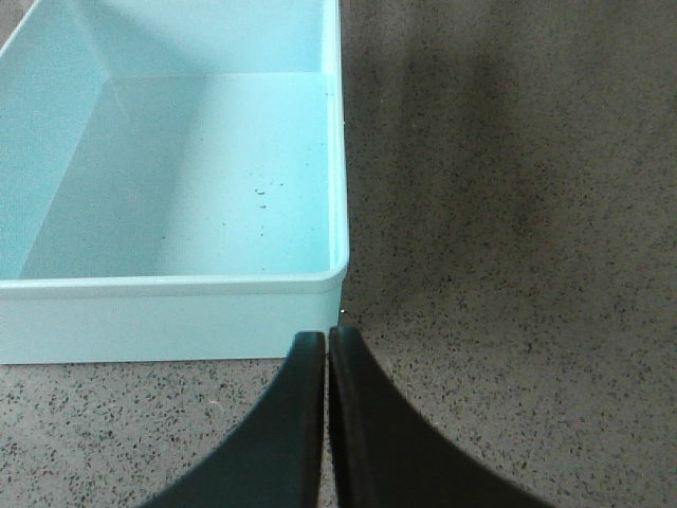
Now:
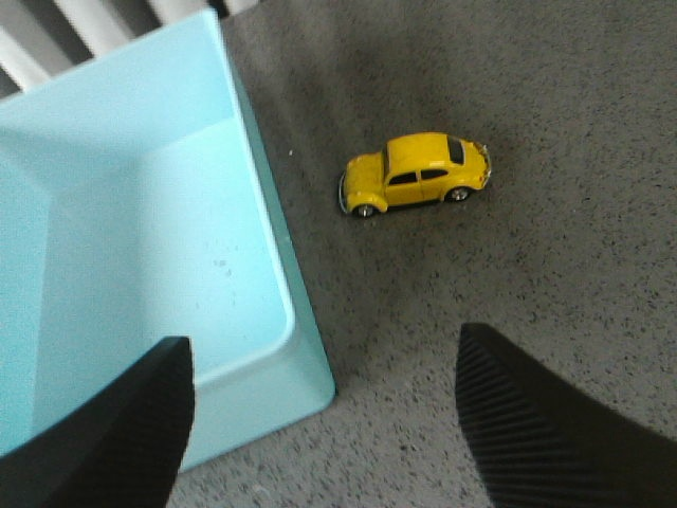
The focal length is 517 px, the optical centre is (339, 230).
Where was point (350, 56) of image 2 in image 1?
[431, 58]
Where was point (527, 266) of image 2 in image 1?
[531, 300]
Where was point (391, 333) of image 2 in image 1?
[388, 314]
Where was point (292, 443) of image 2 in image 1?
[260, 375]
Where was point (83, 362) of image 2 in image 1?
[89, 236]
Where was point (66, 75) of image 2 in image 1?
out of view
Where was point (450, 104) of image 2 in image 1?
[508, 134]
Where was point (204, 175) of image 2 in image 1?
[259, 112]
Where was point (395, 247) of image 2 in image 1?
[415, 240]
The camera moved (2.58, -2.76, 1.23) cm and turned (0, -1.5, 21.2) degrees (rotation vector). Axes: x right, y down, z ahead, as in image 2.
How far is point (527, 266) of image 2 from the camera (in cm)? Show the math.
Same point in image 1: (531, 300)
Lens distortion: small
Without the rotation = (531, 300) rotated by (0, 1.5, -21.2) degrees = (559, 223)
Shift in y = 223 − 266 = -43 px
Pixels from centre = 223 − 230 = -7 px
Depth = (focal length × move down − pixels from centre × move ahead) ÷ shift = (517 × (-2.76) − (-7) × 1.23) ÷ (-43) = (-1426.92 − (-8.61)) ÷ (-43) = -1418.31 ÷ (-43) = 33.0 cm
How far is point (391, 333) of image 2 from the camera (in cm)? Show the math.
Same point in image 1: (388, 314)
Lens distortion: small
Without the rotation = (388, 314) rotated by (0, 1.5, -21.2) degrees = (429, 288)
Shift in y = 288 − 333 = -45 px
Pixels from centre = 288 − 230 = 58 px
Depth = (focal length × move down − pixels from centre × move ahead) ÷ shift = (517 × (-2.76) − 58 × 1.23) ÷ (-45) = (-1426.92 − 71.34) ÷ (-45) = -1498.26 ÷ (-45) = 33.3 cm
